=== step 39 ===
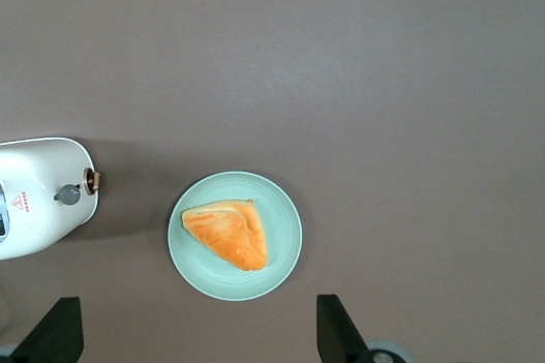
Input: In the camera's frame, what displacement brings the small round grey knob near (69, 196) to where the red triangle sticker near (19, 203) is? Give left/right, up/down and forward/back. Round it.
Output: 5 cm left, then 1 cm down, then 1 cm back.
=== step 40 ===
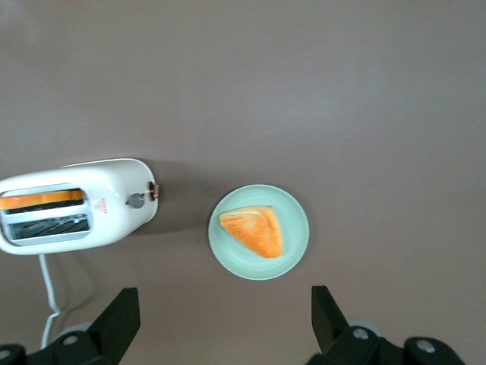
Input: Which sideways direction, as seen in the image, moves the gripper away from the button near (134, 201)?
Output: Right.
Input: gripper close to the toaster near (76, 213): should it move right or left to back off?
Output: Right.
